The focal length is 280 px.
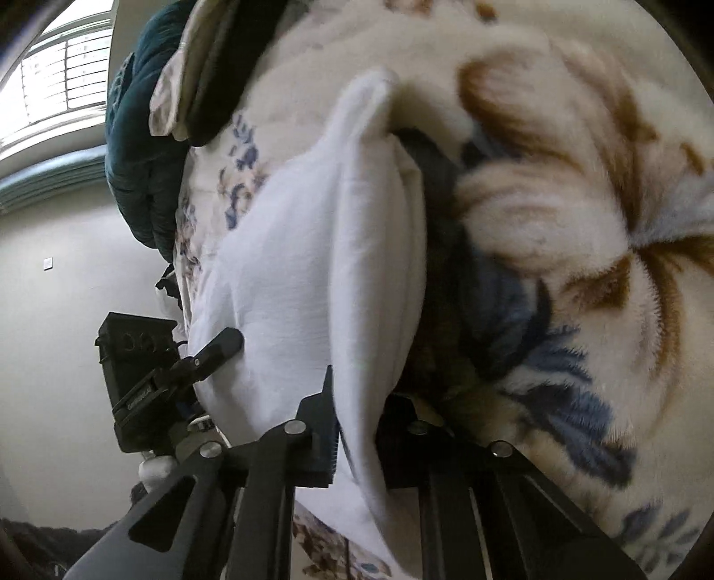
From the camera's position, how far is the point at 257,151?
21.8 cm

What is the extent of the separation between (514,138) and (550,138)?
14mm

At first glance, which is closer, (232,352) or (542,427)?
(542,427)

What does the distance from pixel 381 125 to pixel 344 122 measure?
18 mm

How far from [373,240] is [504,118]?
0.067 m

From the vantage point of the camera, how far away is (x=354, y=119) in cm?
8.9

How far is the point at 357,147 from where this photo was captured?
0.267 ft

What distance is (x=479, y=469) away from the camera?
0.192 ft

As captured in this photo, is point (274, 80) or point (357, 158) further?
point (274, 80)

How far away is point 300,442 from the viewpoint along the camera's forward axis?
0.230 ft

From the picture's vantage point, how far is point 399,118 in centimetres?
10.1

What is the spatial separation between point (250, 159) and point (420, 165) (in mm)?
207

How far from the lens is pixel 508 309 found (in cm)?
8.4

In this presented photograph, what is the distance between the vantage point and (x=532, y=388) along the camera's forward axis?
0.079 metres

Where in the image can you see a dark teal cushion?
(134, 134)

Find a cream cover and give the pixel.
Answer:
(169, 93)

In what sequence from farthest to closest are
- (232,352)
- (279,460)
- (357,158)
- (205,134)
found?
(205,134) → (232,352) → (357,158) → (279,460)

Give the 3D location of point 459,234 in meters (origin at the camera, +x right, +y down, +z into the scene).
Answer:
(0.037, -0.025, 0.093)

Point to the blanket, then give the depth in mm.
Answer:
[580, 201], 59 mm

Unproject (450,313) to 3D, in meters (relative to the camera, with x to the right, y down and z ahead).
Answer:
(0.036, 0.004, 0.102)
